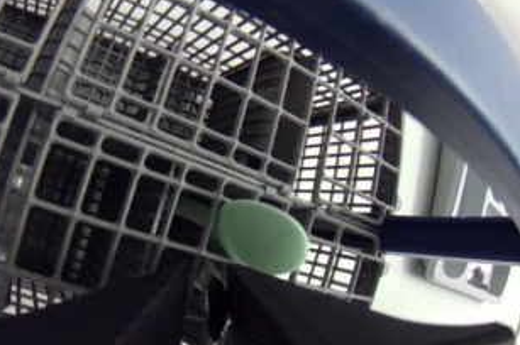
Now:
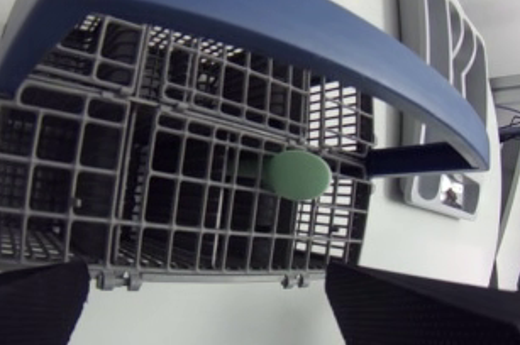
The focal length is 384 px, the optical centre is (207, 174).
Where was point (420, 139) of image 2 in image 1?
[455, 209]
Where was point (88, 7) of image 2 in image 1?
moved
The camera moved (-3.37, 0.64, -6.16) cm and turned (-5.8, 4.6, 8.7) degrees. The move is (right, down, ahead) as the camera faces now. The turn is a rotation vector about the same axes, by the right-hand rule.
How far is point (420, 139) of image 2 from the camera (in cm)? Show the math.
Same point in image 1: (455, 209)
Lens distortion: too large to triangulate
Depth ≈ 42.9 cm
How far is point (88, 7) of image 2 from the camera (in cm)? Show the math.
Same point in image 1: it moved, so can't triangulate
Depth ≈ 6.4 cm
